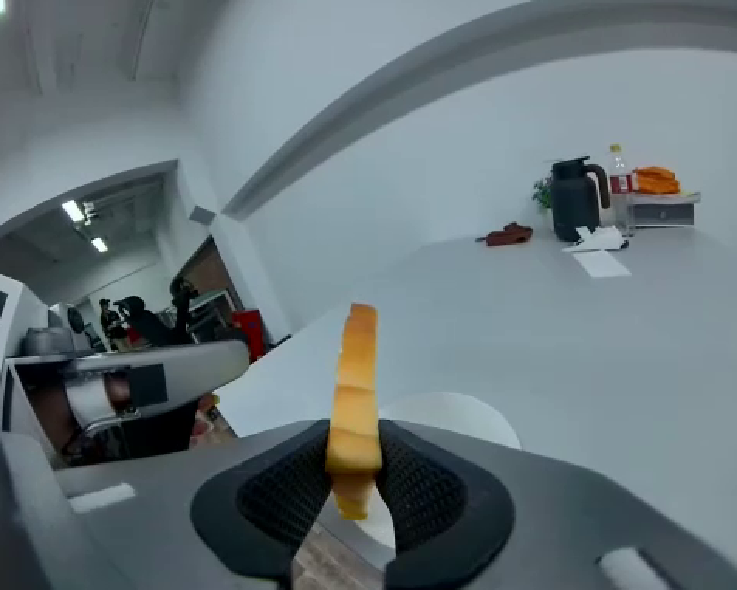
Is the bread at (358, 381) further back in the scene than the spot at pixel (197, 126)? no
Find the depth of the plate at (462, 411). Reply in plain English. Maybe 20.9 centimetres.
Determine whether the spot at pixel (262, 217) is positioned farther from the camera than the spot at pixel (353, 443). yes
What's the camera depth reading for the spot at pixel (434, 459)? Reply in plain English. The depth is 6.6 centimetres.
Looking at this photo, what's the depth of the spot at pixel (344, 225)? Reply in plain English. Roughly 124.2 centimetres from the viewpoint.
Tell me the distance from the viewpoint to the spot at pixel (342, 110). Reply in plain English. Close to 88.9 centimetres.
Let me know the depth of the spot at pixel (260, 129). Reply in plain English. Somewhere near 108.6 centimetres.
